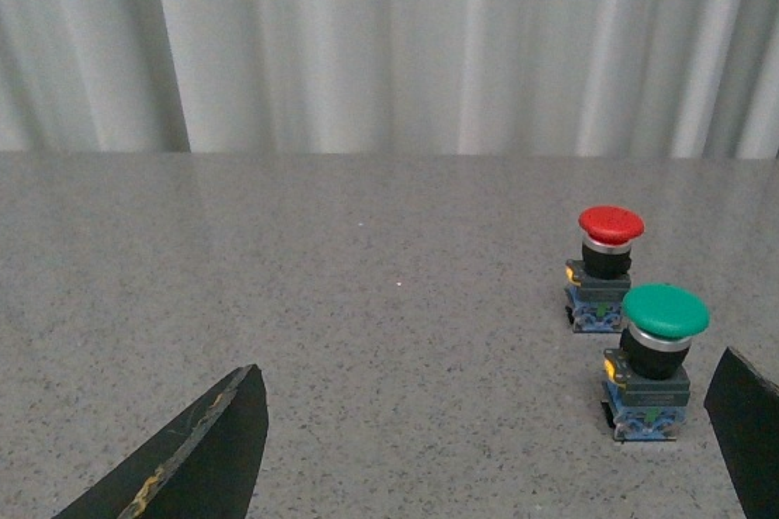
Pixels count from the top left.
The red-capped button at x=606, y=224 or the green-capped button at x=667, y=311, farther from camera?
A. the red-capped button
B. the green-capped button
A.
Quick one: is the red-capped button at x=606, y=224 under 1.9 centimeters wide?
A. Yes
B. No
B.
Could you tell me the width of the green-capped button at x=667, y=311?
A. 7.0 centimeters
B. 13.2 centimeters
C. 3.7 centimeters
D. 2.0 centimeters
C.
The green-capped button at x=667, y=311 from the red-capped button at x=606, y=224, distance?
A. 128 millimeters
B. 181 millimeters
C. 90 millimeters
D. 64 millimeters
C.
